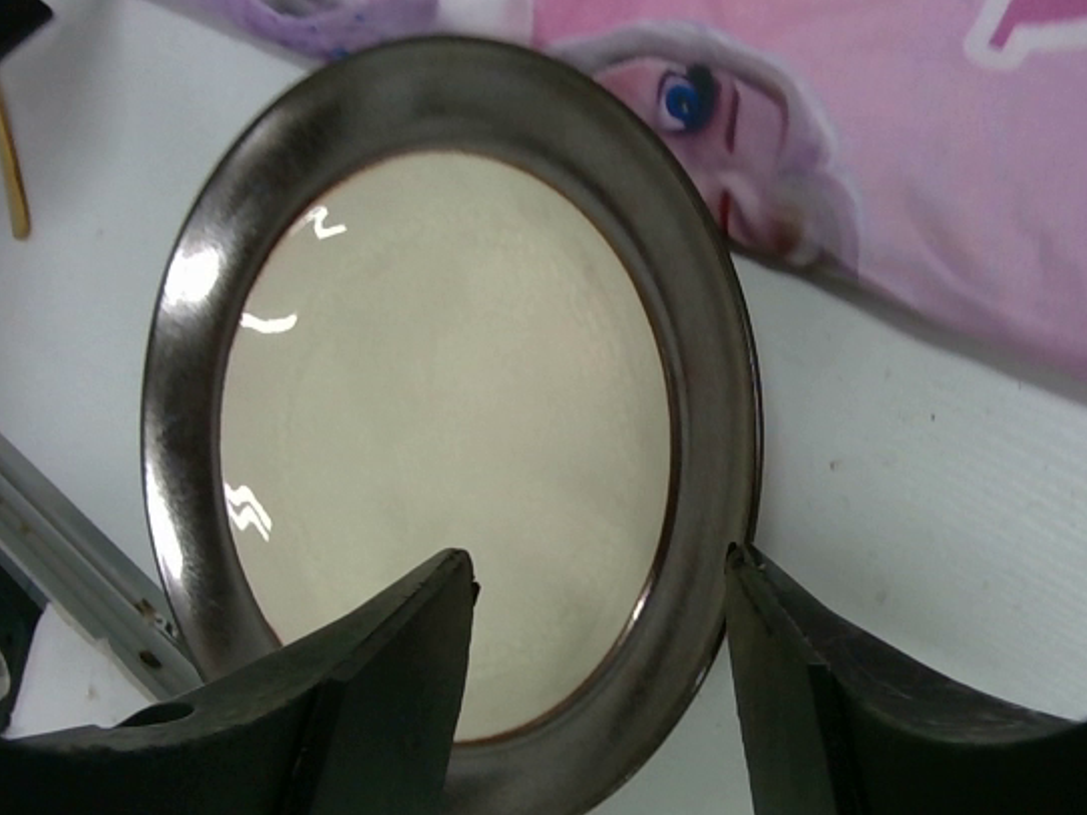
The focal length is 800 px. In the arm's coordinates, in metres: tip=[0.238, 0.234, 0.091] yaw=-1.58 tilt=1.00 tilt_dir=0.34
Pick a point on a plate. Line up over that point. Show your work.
Plate: at (702, 456)
Going straight down, the gripper lands at: (695, 546)
Gap right in the image ≈ 0.003 m
Gap up in the image ≈ 0.021 m
Image right, in the arm's axes = (cos(yaw), sin(yaw)) = (cos(-1.58), sin(-1.58)) = (-0.009, -1.000)
Image up, in the arm's axes = (-sin(yaw), cos(yaw)) = (1.000, -0.009)
Move = gap right · image right + gap up · image up = 0.003 · (-0.009, -1.000) + 0.021 · (1.000, -0.009) = (0.021, -0.003) m
New position = tip + move = (0.238, 0.234) + (0.021, -0.003) = (0.259, 0.231) m
Distance to move = √(0.021² + (-0.003)²) = 0.021 m
Lined up before moving (within 0.02 m)? 0.021 ≥ 0.02, so no
